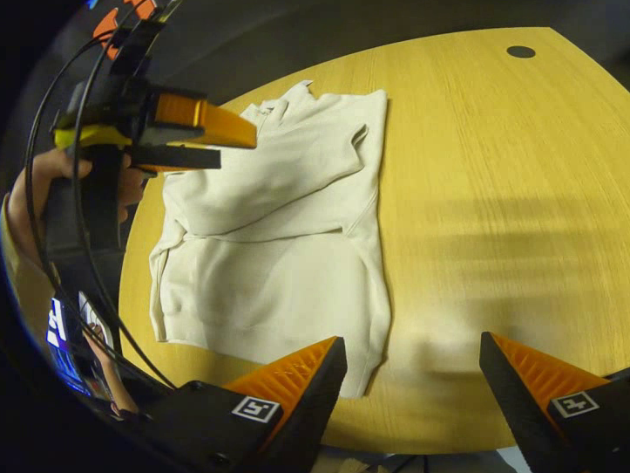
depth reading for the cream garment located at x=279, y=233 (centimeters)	33.9
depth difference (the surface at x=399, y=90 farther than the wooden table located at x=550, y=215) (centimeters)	18.0
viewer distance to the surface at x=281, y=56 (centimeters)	54.8
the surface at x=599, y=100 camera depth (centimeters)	18.4
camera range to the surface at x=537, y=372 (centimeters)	7.6
